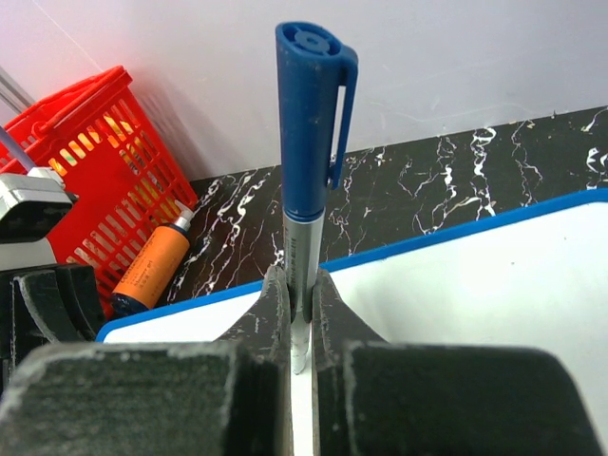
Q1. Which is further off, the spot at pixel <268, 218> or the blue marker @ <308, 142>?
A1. spot at pixel <268, 218>

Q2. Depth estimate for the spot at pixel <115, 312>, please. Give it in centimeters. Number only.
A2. 52.6

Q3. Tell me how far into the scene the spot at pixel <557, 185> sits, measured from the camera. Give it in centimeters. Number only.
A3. 36.2

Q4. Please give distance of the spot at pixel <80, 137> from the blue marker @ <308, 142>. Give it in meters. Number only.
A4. 0.523

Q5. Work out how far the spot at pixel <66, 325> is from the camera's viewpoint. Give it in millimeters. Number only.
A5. 234

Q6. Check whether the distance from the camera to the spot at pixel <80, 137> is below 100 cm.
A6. Yep.

